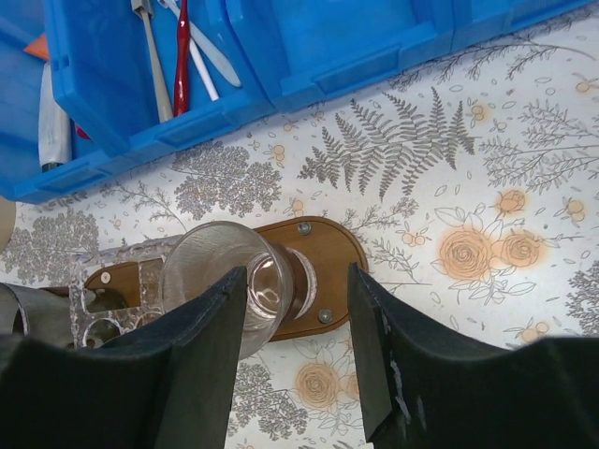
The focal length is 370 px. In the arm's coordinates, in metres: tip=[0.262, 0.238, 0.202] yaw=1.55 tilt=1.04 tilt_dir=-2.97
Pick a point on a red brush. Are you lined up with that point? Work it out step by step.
Red brush: pixel (183, 33)
Spot straight below the gripper: (363, 277)
Offset right in the image ≈ -0.176 m
Offset up in the image ≈ 0.252 m
Image right, in the arm's axes = (cos(yaw), sin(yaw)) = (cos(1.55), sin(1.55)) = (0.021, 1.000)
Image up, in the arm's axes = (-sin(yaw), cos(yaw)) = (-1.000, 0.021)
Move = offset right * image right + offset up * image up = -0.176 * (0.021, 1.000) + 0.252 * (-1.000, 0.021) = (-0.256, -0.171) m
Goal = tip + move = (0.262, 0.238) + (-0.256, -0.171) = (0.006, 0.067) m
Distance to move = sqrt((-0.256)^2 + (-0.171)^2) = 0.308 m
Lined up (within 0.02 m)? 0.308 >= 0.02, so no
